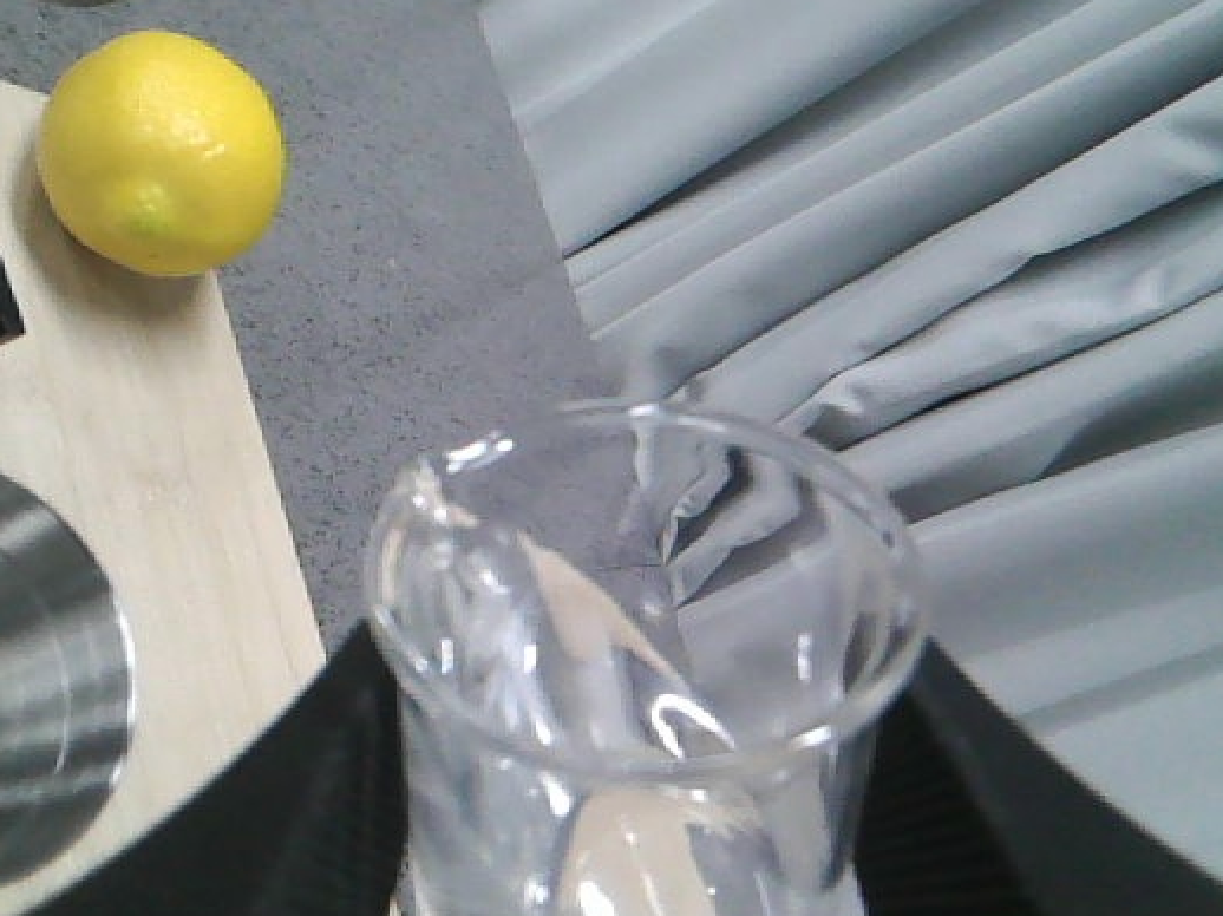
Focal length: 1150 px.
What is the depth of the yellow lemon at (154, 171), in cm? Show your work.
Actual size: about 6.8 cm
Endpoints: (110, 261), (216, 50)
Apparent size = sqrt((216 - 110)^2 + (261 - 50)^2) = 236 px
Distance from the camera = focal length * actual size / apparent size = 1150 * 6.8 / 236 = 33.1 cm
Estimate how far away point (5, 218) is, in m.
0.323
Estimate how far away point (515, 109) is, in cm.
75.4
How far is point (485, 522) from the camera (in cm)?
11.6
